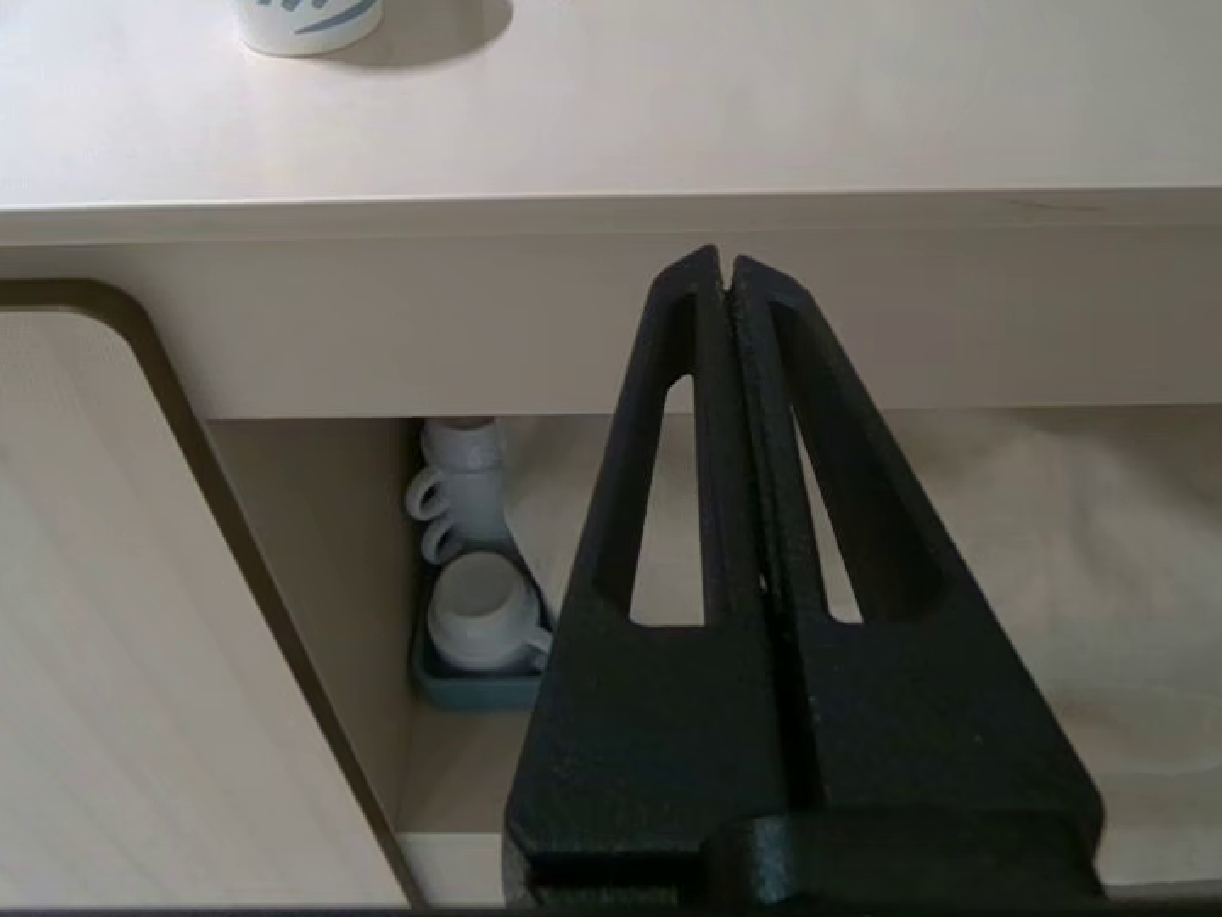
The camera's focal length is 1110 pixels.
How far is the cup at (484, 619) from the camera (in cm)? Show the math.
Real size ≈ 7.9 cm
Opposite edges: (462, 556), (502, 671)
Size in the image = √((502 − 462)² + (671 − 556)²) = 122 px
Distance = focal length × real size ÷ size in the image = 1110 × 7.9 ÷ 122 = 71.9 cm
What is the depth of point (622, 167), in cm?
34.3
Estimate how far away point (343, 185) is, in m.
0.34
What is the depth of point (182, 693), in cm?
53.0
